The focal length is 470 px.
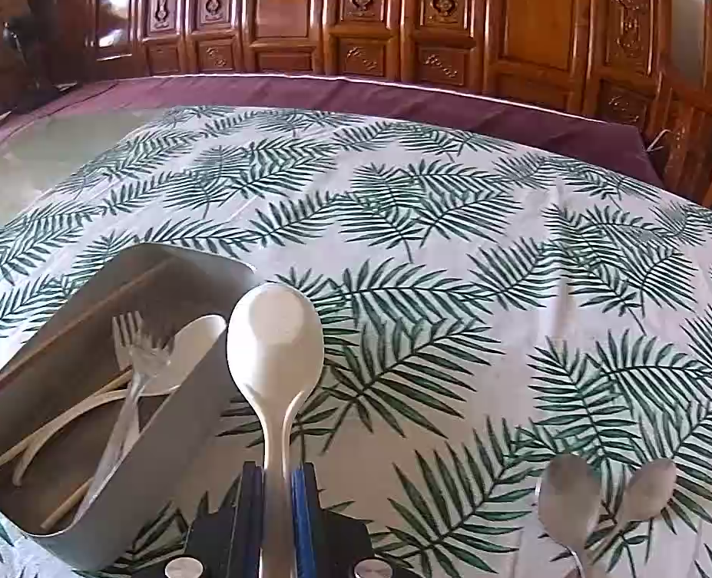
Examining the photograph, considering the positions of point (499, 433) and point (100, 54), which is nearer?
point (499, 433)

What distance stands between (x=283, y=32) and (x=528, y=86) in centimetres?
69.5

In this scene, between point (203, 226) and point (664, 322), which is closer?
point (664, 322)

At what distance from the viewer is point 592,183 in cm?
52.8

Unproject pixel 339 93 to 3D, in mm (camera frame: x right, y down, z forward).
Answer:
(-26, -481, 1092)

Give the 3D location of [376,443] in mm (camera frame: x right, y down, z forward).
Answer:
(13, 87, 260)

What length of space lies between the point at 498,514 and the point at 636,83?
1175 millimetres

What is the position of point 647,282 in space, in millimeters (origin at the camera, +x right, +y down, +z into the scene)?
(275, -17, 385)

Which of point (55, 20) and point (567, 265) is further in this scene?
point (55, 20)

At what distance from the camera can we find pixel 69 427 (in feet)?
0.84

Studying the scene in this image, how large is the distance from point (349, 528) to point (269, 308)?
0.08 meters

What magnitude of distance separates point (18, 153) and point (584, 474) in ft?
3.05

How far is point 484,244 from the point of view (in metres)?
0.41

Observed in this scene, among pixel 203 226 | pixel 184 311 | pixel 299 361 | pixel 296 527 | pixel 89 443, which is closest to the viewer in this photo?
pixel 296 527

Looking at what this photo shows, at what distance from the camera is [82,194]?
50.9 cm

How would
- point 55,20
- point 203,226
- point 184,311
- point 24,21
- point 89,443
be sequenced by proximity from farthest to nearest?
point 55,20 > point 24,21 > point 203,226 > point 184,311 > point 89,443

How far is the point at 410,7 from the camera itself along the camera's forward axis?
1.10m

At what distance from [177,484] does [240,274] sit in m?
0.14

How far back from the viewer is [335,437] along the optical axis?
0.26 m

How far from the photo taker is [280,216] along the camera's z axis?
17.28 inches

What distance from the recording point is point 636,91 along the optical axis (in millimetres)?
970

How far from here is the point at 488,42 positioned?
3.514 ft

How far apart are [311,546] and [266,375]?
62 mm
